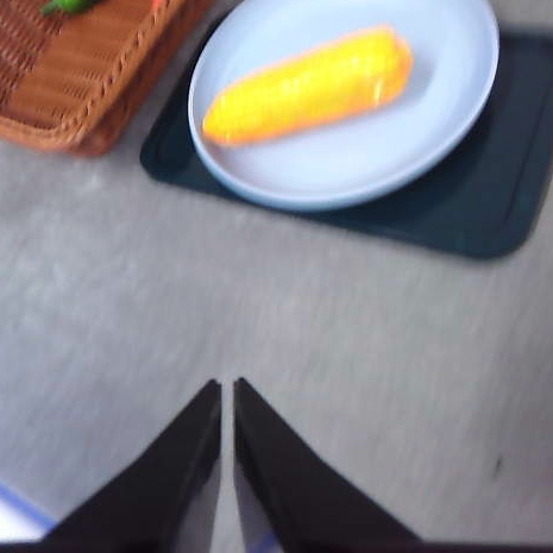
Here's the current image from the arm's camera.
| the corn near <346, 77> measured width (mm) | 43 |
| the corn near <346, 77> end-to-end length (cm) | 13.6 |
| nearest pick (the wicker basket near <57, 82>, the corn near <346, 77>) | corn |
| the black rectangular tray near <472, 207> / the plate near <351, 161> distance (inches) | 3.0 |
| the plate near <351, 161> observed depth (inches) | 13.4 |
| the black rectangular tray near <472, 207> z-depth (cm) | 30.7 |
